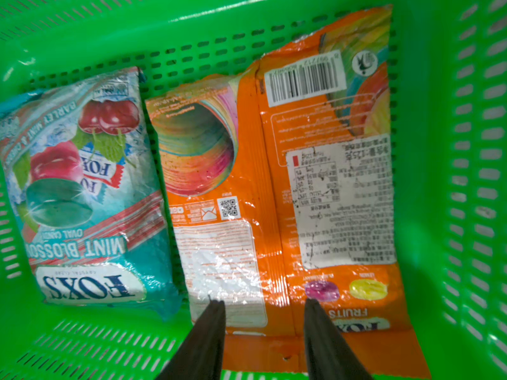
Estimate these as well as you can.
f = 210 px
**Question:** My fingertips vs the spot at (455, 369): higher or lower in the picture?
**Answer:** higher

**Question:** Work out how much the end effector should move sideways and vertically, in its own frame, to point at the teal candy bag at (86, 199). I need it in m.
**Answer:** left 0.111 m; up 0.024 m

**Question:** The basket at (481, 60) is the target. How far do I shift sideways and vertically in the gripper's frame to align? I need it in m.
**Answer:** right 0.085 m; up 0.093 m

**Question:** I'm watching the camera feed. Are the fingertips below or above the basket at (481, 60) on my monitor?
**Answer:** below

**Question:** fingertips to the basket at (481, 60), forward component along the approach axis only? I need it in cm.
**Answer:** 3.5 cm

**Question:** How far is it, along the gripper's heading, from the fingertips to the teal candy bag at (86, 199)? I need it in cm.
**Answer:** 5.1 cm

